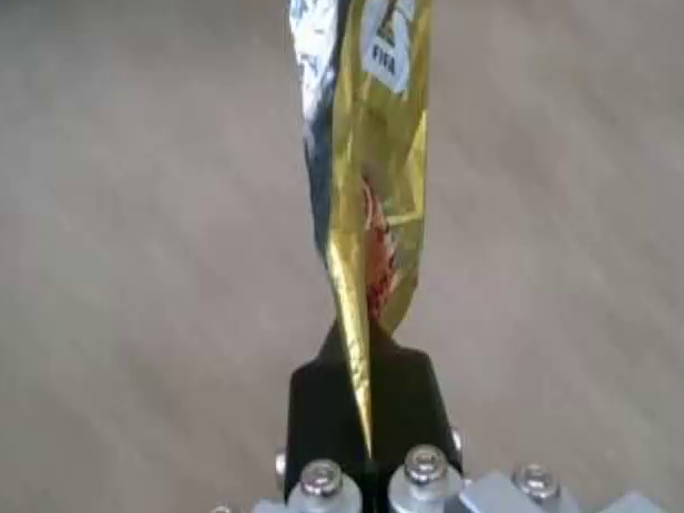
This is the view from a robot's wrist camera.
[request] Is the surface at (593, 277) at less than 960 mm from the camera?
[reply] Yes.
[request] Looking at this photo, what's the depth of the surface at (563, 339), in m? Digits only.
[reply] 0.375
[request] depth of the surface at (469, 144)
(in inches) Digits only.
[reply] 20.4
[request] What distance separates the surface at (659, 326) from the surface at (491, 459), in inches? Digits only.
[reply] 5.6
